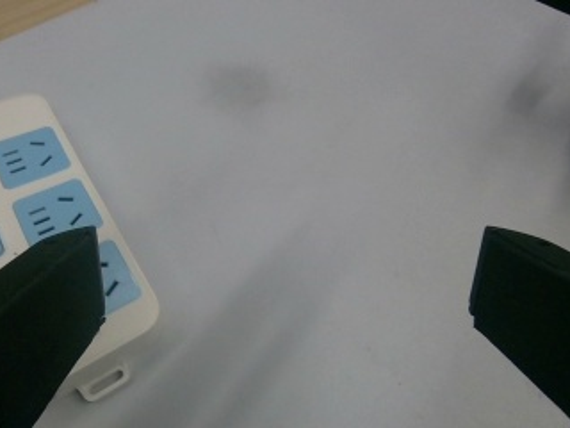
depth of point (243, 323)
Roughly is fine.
21 cm
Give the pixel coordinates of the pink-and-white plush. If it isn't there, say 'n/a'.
n/a
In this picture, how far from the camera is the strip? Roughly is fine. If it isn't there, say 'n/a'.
18 cm
